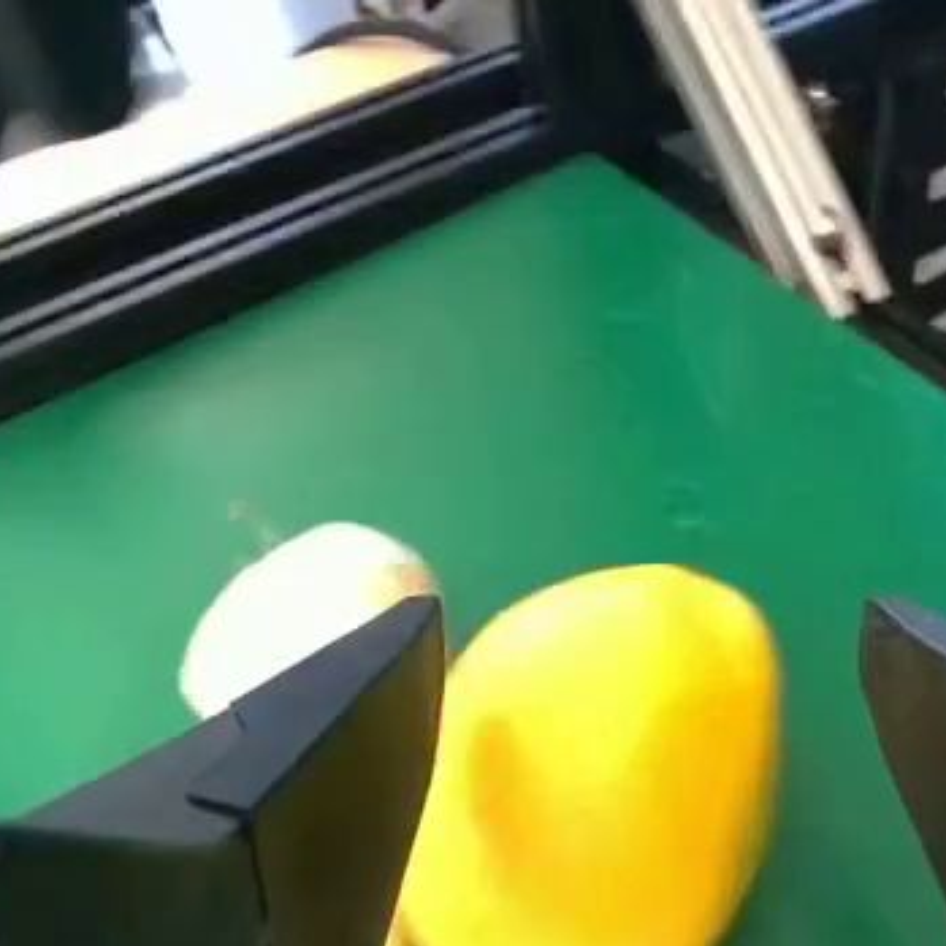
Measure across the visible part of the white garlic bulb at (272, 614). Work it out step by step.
Real size: about 3.8 cm
Edges: (180, 665), (402, 545)
Size in the image = sqrt((402 - 180)^2 + (665 - 545)^2) = 252 px
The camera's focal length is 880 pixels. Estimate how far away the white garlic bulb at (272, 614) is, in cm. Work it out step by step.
Distance from the camera = focal length * real size / size in the image = 880 * 3.8 / 252 = 13.3 cm
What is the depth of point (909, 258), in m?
0.343
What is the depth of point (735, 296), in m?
0.213
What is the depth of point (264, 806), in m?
0.060
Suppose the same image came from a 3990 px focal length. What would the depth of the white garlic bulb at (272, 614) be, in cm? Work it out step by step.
Distance from the camera = focal length * real size / size in the image = 3990 * 3.8 / 252 = 60.2 cm
